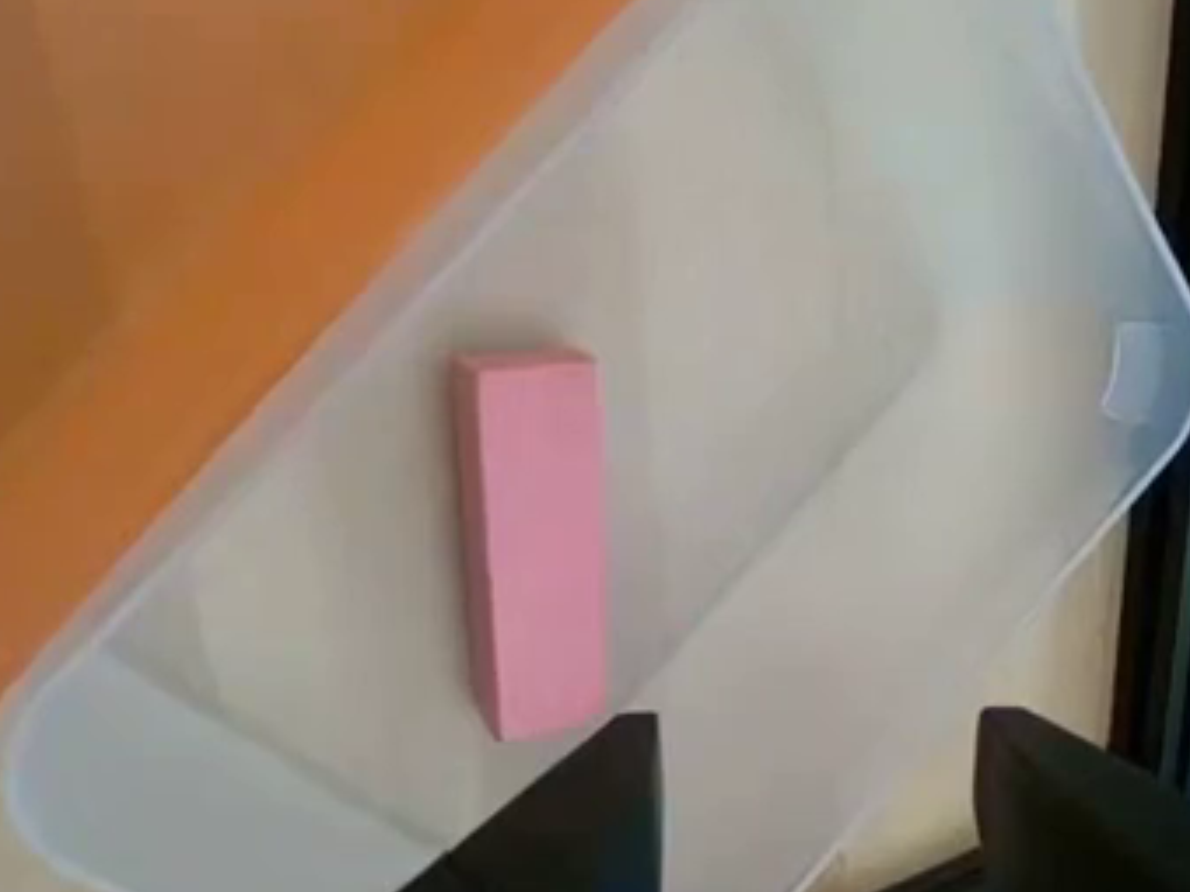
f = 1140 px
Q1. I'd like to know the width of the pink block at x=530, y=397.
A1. ~3 cm.

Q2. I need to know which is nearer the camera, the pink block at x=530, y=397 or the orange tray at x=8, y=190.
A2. The orange tray.

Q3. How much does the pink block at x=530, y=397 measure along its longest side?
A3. ~8 cm.

